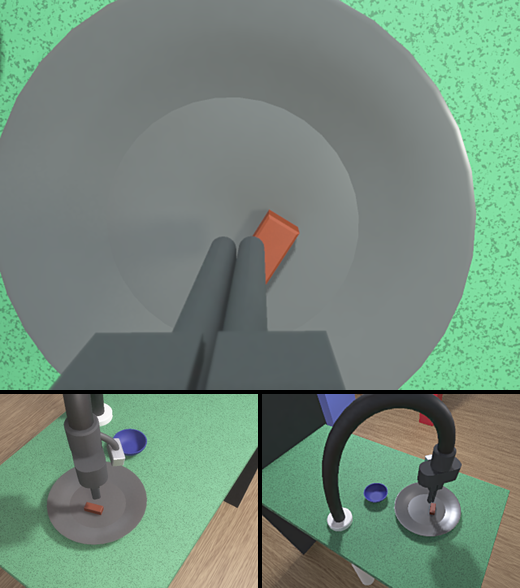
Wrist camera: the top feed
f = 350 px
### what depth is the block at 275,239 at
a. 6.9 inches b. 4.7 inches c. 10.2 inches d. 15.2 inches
a

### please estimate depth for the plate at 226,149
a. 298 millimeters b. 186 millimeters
b

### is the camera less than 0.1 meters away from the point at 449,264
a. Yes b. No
b

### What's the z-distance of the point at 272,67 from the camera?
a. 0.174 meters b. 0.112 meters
a

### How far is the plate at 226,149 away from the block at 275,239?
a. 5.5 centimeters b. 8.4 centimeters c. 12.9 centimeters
a

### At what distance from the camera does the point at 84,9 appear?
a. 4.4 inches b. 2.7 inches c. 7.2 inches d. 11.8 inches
c

